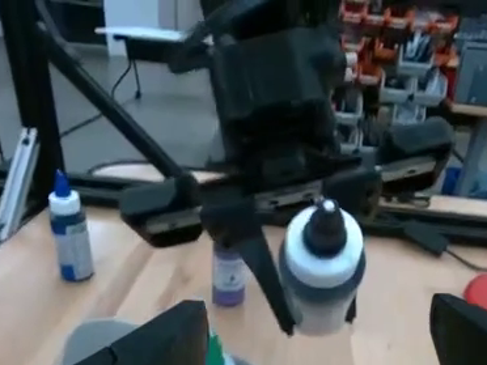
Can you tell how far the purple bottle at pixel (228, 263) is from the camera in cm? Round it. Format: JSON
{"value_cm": 41}
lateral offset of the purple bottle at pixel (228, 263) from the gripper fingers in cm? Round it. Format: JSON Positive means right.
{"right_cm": -6}
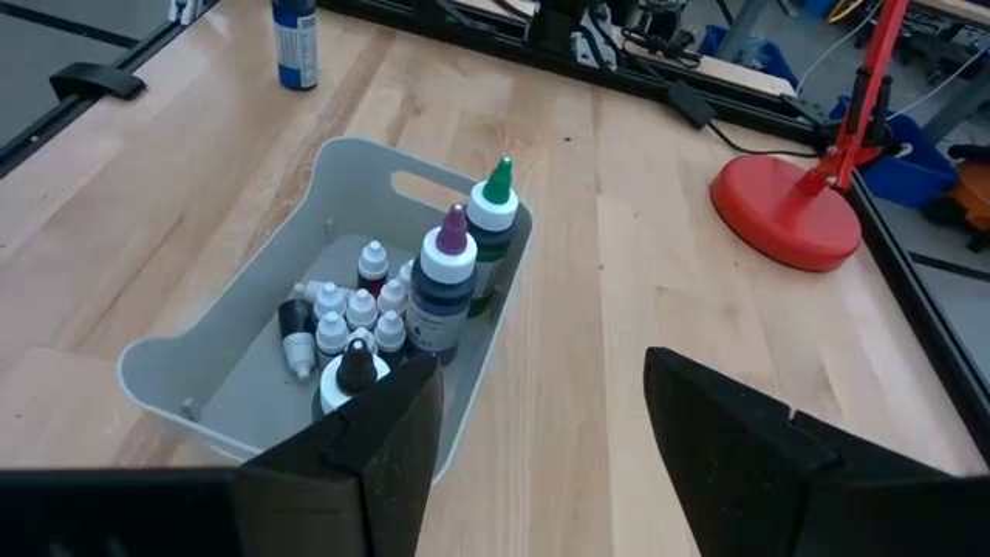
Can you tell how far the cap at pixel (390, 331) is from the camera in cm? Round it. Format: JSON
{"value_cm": 28}
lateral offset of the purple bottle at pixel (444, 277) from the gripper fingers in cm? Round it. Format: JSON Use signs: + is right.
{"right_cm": -4}
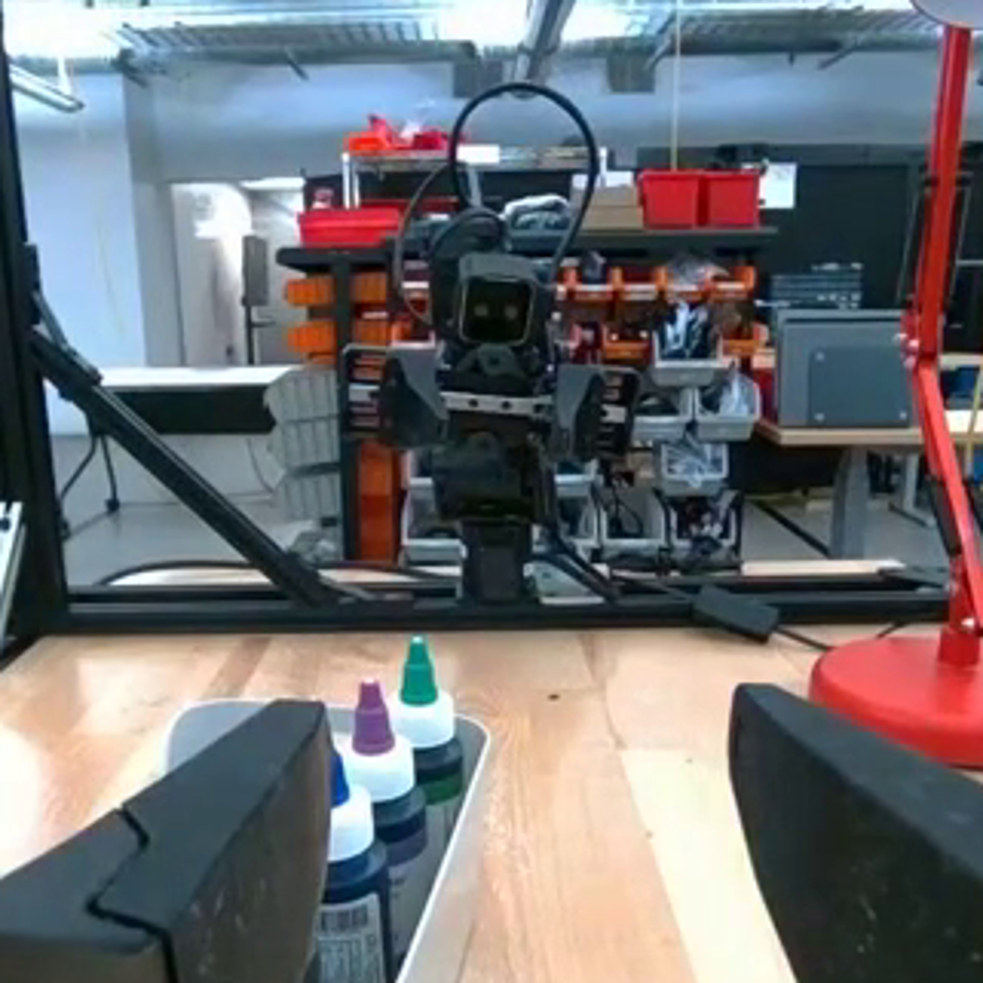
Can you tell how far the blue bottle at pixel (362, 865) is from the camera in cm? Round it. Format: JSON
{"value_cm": 31}
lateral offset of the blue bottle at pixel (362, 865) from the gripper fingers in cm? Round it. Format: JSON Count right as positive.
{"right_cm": -3}
